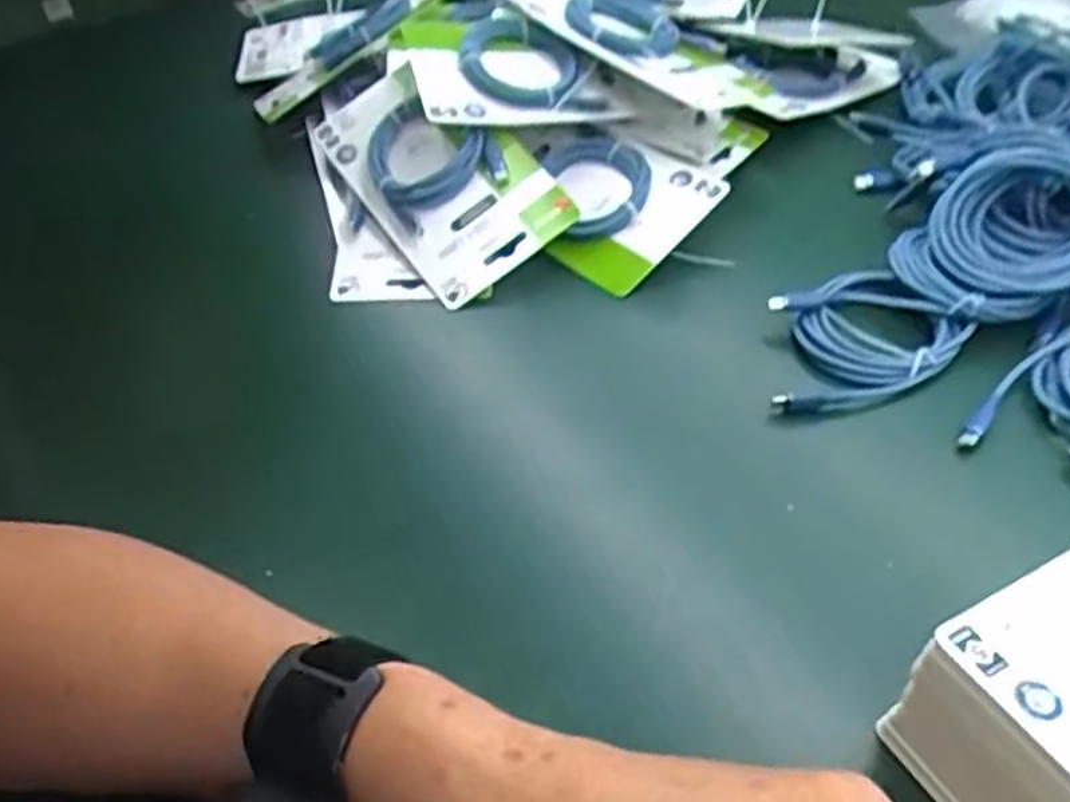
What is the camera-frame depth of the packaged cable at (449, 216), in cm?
58.3
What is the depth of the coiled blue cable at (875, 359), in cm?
49.4
